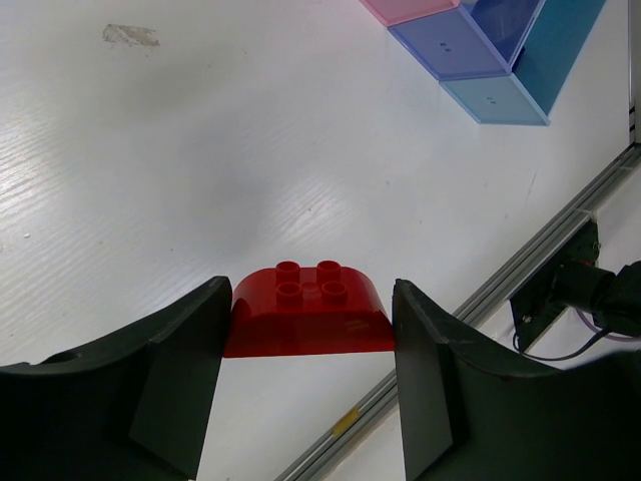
1. Using the red lego seen at (292,310) as the anchor, say whether the pink box seen at (399,14) is right or left of it in the image. Format: JSON
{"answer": "right"}
2. To be placed on the blue box seen at (519,97), does the pink box seen at (399,14) have to go down or up in the frame? Format: JSON
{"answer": "down"}
3. From the camera's view, does the red lego seen at (292,310) sit to the right or to the left of the blue box seen at (519,97)? Format: JSON
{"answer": "left"}
4. Up or down in the image: which way must the blue box seen at (519,97) move to reach the red lego seen at (292,310)? Format: JSON
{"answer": "down"}
5. If the robot picked up the red lego seen at (292,310) and set it down at the blue box seen at (519,97), would the object move farther from the camera or closer to the camera? Format: JSON
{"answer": "farther"}
6. If the robot picked up the pink box seen at (399,14) and set it down at the red lego seen at (292,310), would the object move farther from the camera or closer to the camera? Format: JSON
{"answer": "closer"}
